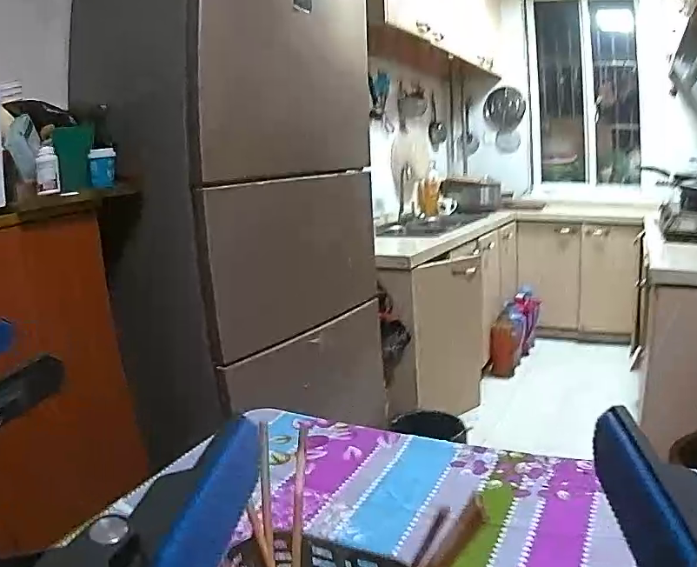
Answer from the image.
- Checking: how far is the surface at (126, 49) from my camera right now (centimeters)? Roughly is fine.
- It's about 105 cm away.
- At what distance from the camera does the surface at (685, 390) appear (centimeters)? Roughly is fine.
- The camera is 142 cm from the surface at (685, 390).
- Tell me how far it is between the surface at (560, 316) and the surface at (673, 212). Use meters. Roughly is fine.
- ~1.21 m
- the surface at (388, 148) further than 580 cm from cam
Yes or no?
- No
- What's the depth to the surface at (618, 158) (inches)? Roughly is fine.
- 124 in, roughly.
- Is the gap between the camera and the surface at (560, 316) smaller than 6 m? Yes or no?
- Yes
